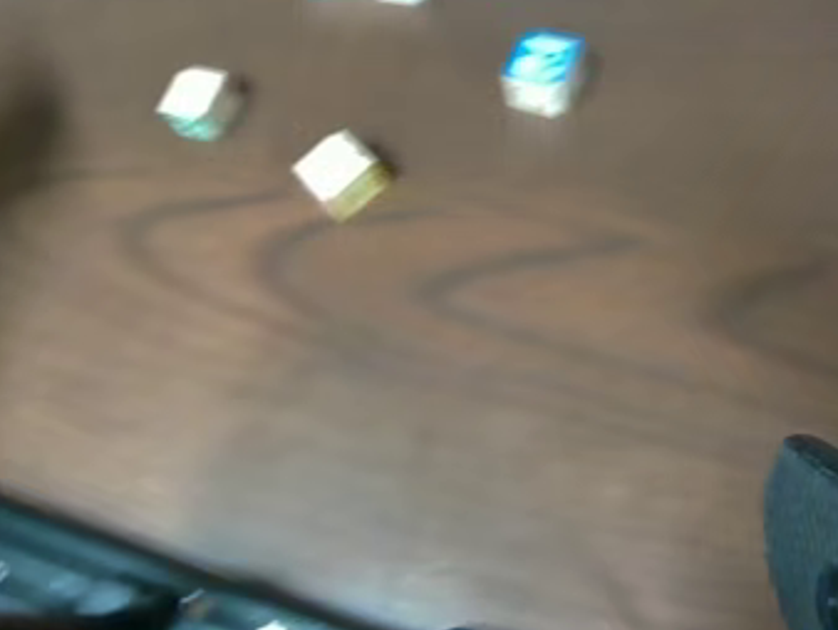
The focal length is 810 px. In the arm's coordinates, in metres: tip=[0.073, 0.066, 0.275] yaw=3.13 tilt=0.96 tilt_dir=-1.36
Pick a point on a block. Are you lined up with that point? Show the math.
Block: pixel (343, 172)
Going straight down, the gripper lands at: (567, 607)
Offset right in the image ≈ -0.091 m
Offset up in the image ≈ 0.209 m
Image right, in the arm's axes = (cos(yaw), sin(yaw)) = (cos(3.13), sin(3.13)) = (-1.000, 0.012)
Image up, in the arm's axes = (-sin(yaw), cos(yaw)) = (-0.012, -1.000)
Move = offset right × image right + offset up × image up = -0.091 × (-1.000, 0.012) + 0.209 × (-0.012, -1.000) = (0.088, -0.210) m
New position = tip + move = (0.073, 0.066) + (0.088, -0.210) = (0.161, -0.144) m
Length of the move = √(0.088² + (-0.210)²) = 0.228 m
Lined up (within 0.02 m)? 0.228 ≥ 0.02, so no
